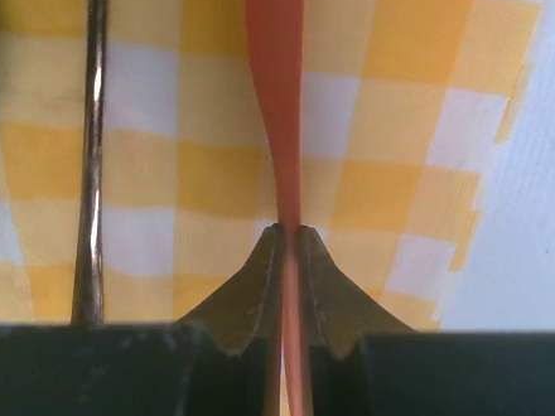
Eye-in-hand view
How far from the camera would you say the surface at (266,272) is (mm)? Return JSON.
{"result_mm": 105}
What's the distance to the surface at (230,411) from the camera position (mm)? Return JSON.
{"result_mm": 52}
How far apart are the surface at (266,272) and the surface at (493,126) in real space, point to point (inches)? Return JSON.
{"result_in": 3.5}
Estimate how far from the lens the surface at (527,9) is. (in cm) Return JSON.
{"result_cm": 12.6}
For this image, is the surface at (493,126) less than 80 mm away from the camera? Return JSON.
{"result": false}
